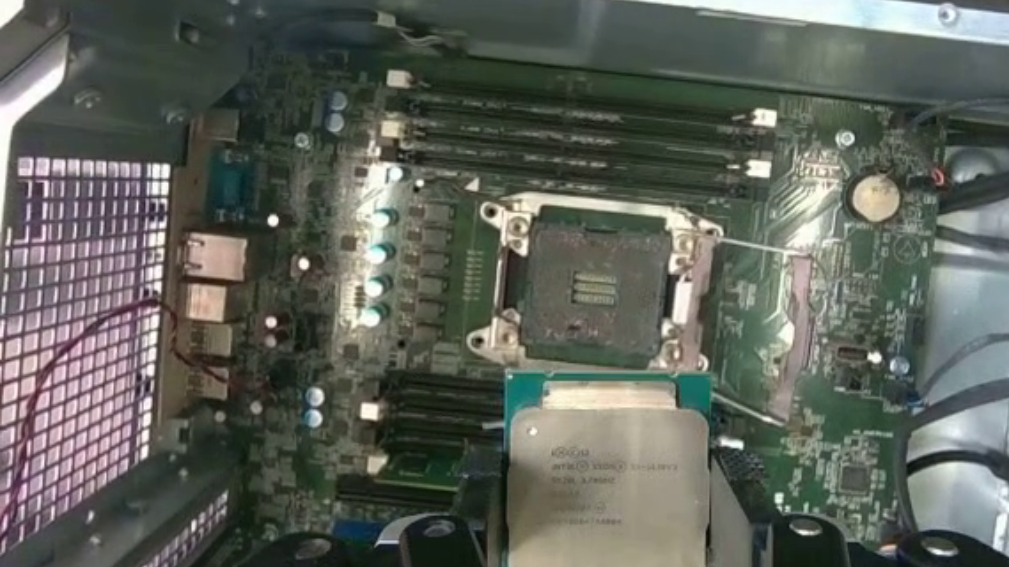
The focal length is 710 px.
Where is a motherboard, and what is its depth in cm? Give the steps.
Location: (447, 222)
Endpoints: (189, 291), (924, 298)
Apparent span = √((924 − 189)² + (298 − 291)²) = 735 px
Physical span ≈ 30.4 cm
Depth = focal length × physical span / apparent span = 710 × 30.4 / 735 = 29.4 cm
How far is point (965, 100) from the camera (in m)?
0.271
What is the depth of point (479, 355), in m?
0.302
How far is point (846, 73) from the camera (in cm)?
24.7
